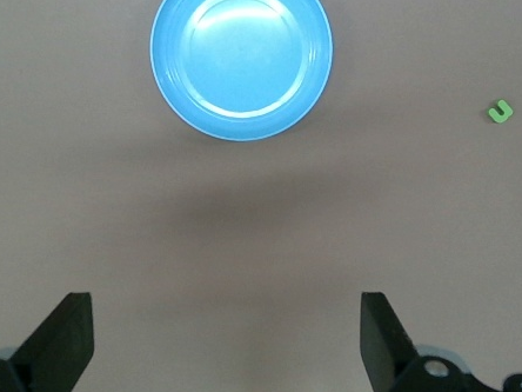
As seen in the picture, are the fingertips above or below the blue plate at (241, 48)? below
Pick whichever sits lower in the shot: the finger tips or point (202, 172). the finger tips
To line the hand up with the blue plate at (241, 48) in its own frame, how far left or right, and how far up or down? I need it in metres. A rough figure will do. left: 0.01, then up: 0.12
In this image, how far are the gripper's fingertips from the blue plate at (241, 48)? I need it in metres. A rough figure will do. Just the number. 0.38
